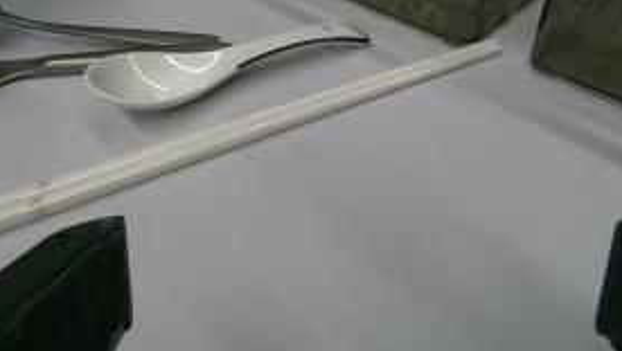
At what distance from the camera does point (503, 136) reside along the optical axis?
0.196m

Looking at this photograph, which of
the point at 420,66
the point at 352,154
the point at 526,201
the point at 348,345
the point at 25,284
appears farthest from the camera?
the point at 420,66

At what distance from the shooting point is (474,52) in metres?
0.234

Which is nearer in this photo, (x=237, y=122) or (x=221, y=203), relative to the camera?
(x=221, y=203)

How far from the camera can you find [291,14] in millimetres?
278

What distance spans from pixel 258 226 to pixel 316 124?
57 millimetres

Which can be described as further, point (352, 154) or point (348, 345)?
point (352, 154)

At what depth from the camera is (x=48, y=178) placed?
21.0 centimetres

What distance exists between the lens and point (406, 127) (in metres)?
0.207

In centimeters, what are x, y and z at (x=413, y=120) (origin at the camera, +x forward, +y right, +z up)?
(20.9, 4.4, 2.3)

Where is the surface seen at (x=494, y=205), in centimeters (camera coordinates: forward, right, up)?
(17.4, 6.5, -1.1)

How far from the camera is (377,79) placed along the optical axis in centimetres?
22.9

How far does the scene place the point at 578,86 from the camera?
0.211 m

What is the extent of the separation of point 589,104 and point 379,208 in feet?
0.333

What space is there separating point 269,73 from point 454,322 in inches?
5.91

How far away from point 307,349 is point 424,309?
3.8 cm

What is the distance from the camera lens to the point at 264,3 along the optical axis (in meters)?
0.290

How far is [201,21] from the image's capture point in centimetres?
28.6

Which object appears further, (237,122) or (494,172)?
(237,122)

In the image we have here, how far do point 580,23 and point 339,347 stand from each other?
157mm

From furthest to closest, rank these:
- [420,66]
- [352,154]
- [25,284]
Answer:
[420,66]
[352,154]
[25,284]

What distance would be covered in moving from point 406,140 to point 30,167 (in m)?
0.165

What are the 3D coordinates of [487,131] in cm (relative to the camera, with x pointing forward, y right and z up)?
(19.9, 7.2, 1.8)
